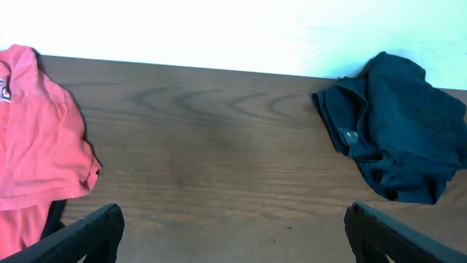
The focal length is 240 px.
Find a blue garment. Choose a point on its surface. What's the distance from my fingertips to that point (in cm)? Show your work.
Where the fingertips would meet: at (233, 215), depth: about 9.5 cm
Blue garment: at (392, 119), depth: about 47.7 cm
Forward = object depth - fingertip depth = 47.7 - 9.5 = 38.2 cm
Right of the fingertips: about 32.0 cm
Down from the fingertips: about -5.9 cm
Total distance = sqrt(forward^2 + right^2 + down^2) = sqrt(38.2^2 + 32.0^2 + (-5.9)^2) = 50.2 cm
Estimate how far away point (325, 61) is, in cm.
58.6
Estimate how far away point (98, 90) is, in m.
0.483
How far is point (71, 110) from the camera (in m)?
0.425
